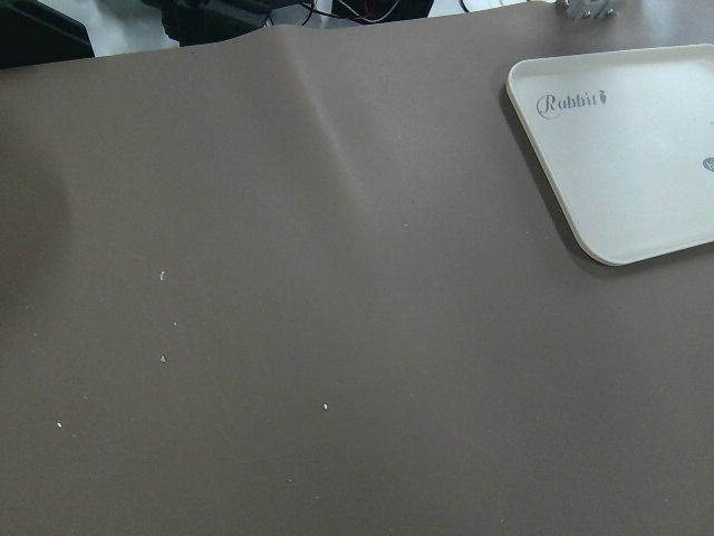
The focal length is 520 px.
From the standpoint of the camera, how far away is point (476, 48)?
0.515 m

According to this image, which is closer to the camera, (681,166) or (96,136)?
(96,136)

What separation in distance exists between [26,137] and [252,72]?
0.183m

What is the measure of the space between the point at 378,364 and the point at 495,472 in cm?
11.1

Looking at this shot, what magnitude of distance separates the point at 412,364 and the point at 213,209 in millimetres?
189

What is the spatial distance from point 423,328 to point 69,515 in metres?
0.256

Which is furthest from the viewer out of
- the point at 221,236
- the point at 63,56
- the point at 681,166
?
the point at 681,166

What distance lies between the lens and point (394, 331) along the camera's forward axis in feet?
1.269

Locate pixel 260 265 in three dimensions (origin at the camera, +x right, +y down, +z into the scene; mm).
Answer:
(-72, -4, 384)

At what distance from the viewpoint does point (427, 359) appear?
0.384 m

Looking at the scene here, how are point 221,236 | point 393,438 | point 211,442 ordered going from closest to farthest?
point 211,442, point 393,438, point 221,236

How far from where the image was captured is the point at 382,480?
34.6 cm

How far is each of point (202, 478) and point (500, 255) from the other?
279 mm

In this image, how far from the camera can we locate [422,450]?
0.358 m

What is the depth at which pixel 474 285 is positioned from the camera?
1.362 ft

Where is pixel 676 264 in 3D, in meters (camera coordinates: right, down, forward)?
(0.287, -0.006, 0.466)

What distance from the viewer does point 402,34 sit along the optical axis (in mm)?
502

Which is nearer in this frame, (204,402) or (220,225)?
(204,402)

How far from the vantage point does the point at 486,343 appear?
399 mm

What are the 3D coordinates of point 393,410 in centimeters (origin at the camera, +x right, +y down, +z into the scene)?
(2.5, 9.8, 36.5)

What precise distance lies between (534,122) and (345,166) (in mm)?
196

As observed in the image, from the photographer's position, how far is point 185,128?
0.414 metres

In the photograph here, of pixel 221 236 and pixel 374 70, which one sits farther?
pixel 374 70
